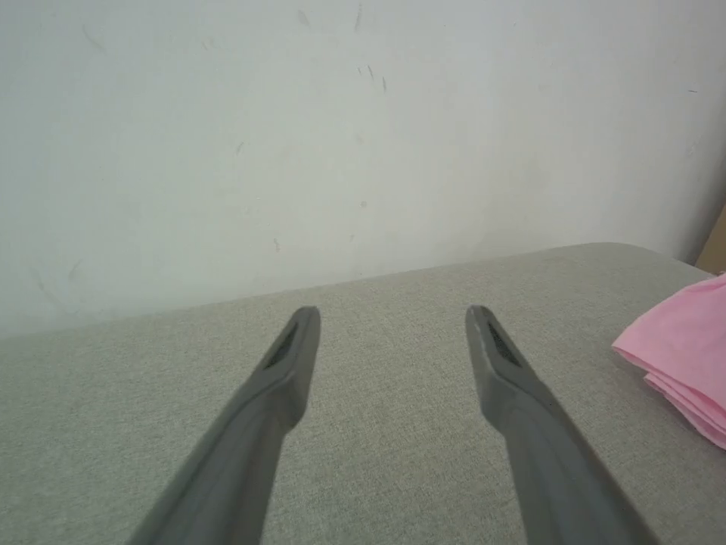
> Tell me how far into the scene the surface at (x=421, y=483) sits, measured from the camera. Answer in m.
Roughly 0.182 m.
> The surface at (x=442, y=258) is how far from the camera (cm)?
Roughly 62.9 cm.
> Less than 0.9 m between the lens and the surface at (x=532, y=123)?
Yes.
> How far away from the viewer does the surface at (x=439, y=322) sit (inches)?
Roughly 12.4 in.
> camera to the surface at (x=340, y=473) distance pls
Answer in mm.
Roughly 189 mm.
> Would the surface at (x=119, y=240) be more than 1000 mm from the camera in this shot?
No.
